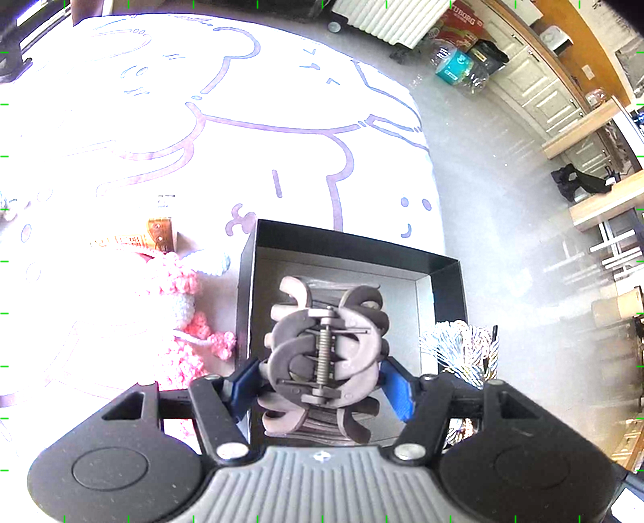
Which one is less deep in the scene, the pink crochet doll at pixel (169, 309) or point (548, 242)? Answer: pink crochet doll at pixel (169, 309)
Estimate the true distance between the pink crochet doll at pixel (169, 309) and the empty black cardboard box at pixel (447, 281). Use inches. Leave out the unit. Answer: 9.9
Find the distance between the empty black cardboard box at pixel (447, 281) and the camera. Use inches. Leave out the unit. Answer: 11.2
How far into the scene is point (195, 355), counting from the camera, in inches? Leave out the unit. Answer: 7.4
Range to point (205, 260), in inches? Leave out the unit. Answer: 8.0
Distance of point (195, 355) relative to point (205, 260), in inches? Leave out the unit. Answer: 2.7
